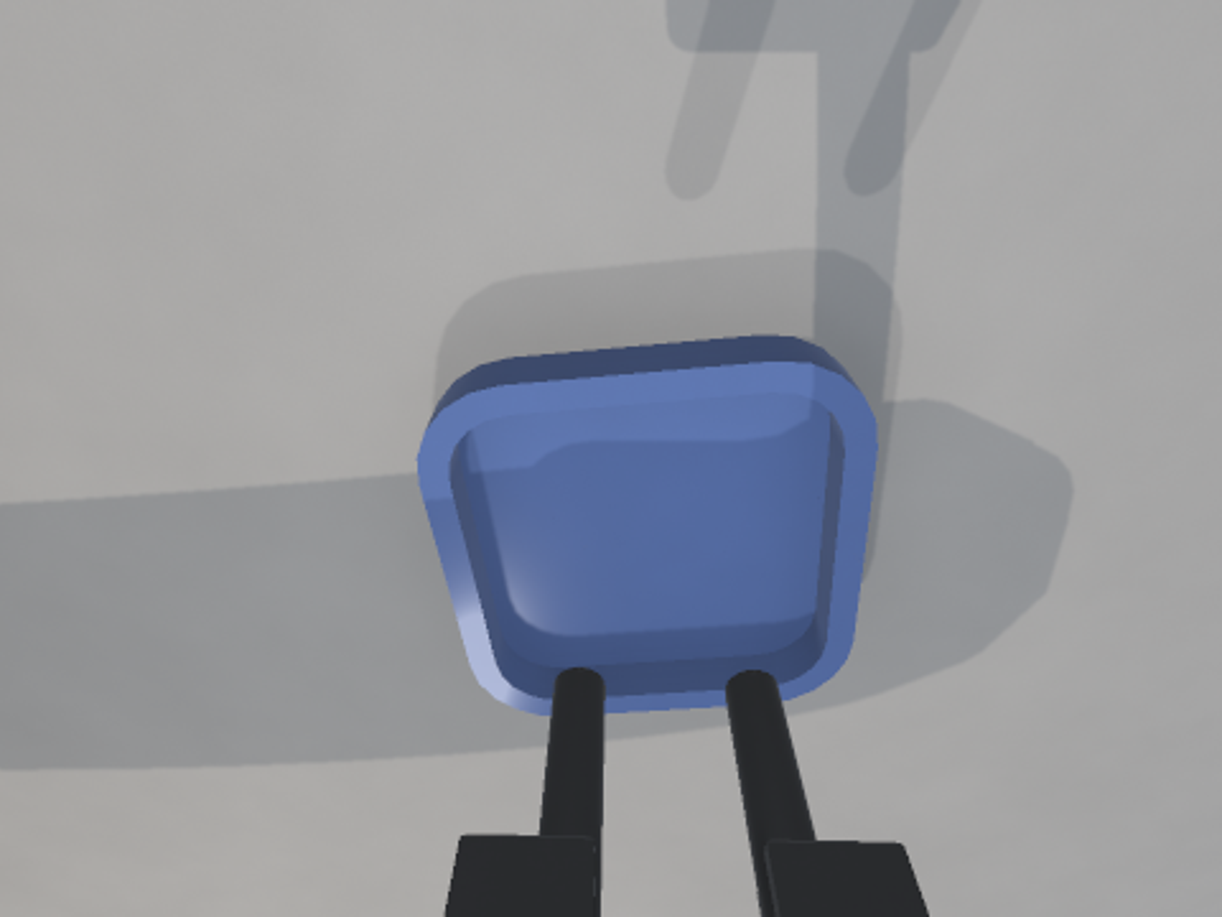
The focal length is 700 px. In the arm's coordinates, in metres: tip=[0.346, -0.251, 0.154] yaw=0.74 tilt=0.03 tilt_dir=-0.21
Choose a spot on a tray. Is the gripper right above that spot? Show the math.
Tray: at (653, 518)
Going straight down, the gripper lands at: (648, 507)
Gap right in the picture ≈ 0.002 m
Gap up in the picture ≈ -0.004 m
Picture right, in the arm's axes = (cos(yaw), sin(yaw)) = (cos(0.74), sin(0.74)) = (0.738, 0.674)
Picture up, in the arm's axes = (-sin(yaw), cos(yaw)) = (-0.674, 0.738)
Move = gap right × picture right + gap up × picture up = 0.002 × (0.738, 0.674) + (-0.004) × (-0.674, 0.738) = (0.004, -0.002) m
Target = tip + move = (0.346, -0.251) + (0.004, -0.002) = (0.350, -0.253) m
Distance to move = √(0.004² + (-0.002)²) = 0.004 m
Lined up (within 0.02 m)? 0.004 < 0.02, so yes
